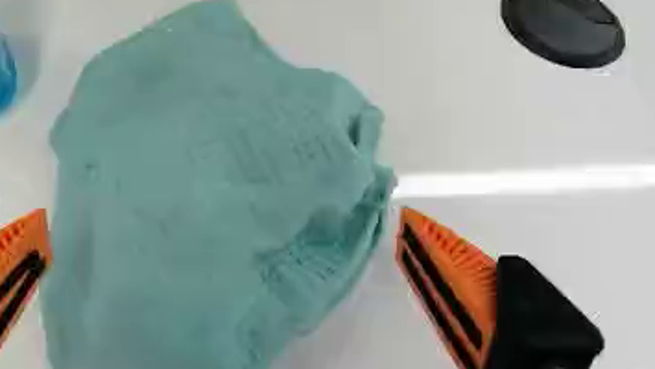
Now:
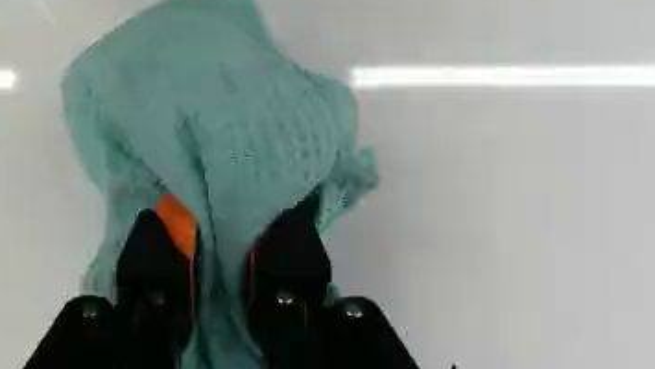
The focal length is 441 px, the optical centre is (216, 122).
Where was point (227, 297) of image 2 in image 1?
moved
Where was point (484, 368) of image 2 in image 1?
out of view
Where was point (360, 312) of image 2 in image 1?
on the gripper
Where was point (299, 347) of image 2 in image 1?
on the gripper
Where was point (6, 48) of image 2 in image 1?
out of view
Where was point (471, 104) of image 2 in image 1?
hidden
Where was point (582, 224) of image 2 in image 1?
out of view
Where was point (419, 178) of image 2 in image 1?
out of view
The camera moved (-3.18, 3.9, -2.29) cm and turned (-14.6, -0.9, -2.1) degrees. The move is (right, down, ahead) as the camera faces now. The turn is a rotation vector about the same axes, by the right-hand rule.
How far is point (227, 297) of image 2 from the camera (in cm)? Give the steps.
In image 1: it moved, so can't triangulate
Depth by eye: about 13.0 cm
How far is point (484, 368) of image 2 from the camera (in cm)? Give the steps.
In image 1: out of view, so can't triangulate
Depth by eye: about 24.0 cm
